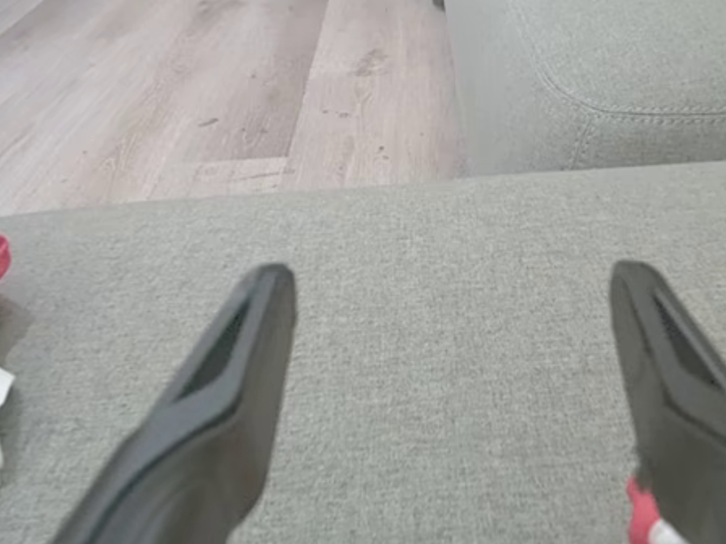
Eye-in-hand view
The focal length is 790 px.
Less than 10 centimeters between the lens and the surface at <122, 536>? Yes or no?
Yes
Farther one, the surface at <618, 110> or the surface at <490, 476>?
The surface at <618, 110>
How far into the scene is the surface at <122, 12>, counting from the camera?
192.7 centimeters
